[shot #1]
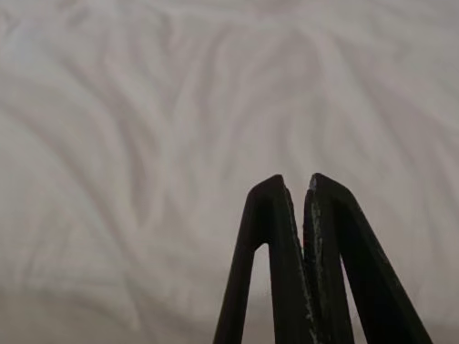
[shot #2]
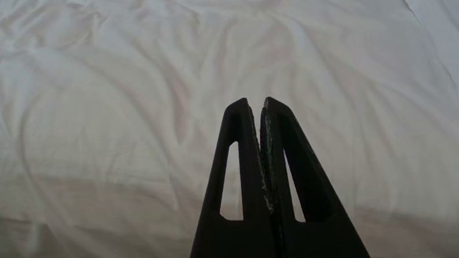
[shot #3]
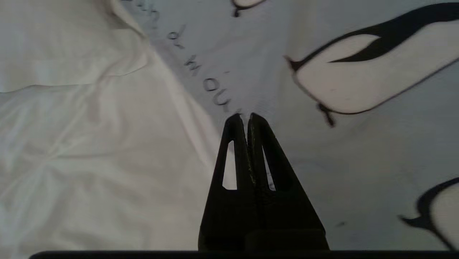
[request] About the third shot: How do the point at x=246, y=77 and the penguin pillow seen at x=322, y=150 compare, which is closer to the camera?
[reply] The penguin pillow seen at x=322, y=150
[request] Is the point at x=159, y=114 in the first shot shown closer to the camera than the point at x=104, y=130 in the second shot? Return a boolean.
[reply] False
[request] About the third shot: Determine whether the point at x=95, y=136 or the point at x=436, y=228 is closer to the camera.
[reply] The point at x=436, y=228
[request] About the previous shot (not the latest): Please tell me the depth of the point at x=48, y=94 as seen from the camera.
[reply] 40.0 cm
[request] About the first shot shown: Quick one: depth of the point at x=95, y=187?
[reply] 38.1 cm
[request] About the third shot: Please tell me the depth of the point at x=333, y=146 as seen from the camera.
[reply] 14.5 cm
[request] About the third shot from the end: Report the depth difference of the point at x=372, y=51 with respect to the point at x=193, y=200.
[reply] 12.7 cm
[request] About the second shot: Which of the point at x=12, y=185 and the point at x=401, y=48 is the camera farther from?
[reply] The point at x=401, y=48
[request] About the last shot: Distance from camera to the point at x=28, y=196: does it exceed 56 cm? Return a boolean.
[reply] False
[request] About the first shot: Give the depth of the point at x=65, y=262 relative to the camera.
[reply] 35.6 cm
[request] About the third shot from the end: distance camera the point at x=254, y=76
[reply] 46.7 cm
